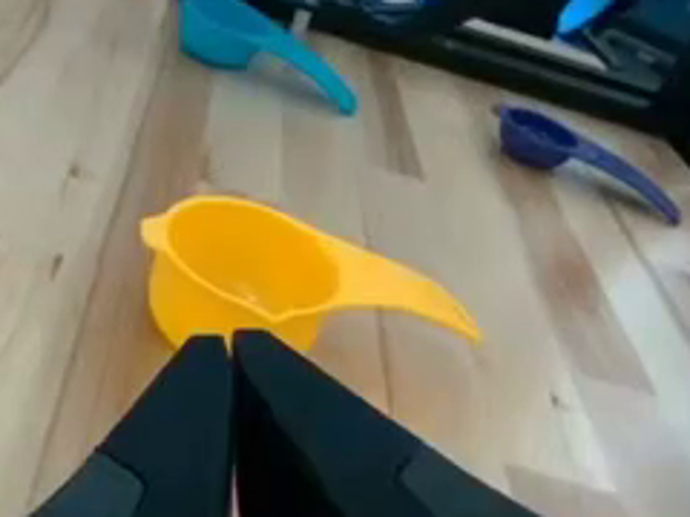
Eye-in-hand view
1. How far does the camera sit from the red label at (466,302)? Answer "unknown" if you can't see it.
unknown
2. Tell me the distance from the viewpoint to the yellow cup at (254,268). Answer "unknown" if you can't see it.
363 mm.
